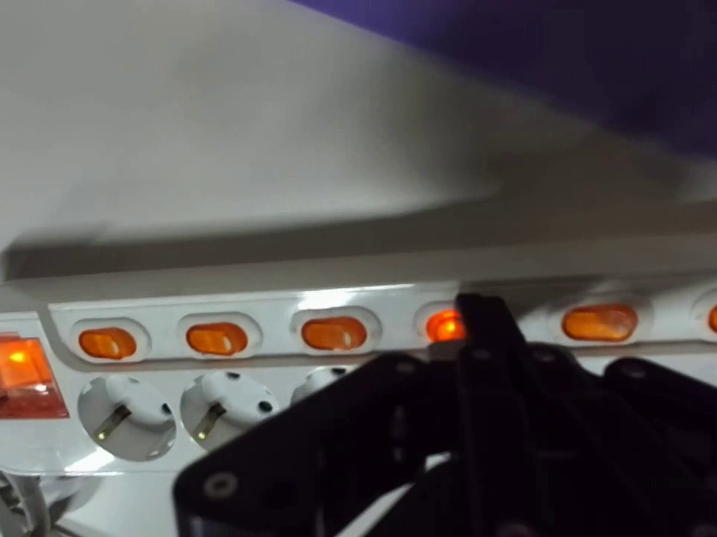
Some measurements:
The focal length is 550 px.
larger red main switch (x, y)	column 19, row 377
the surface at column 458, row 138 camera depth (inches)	7
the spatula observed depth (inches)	no spatula visible
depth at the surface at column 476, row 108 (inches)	7
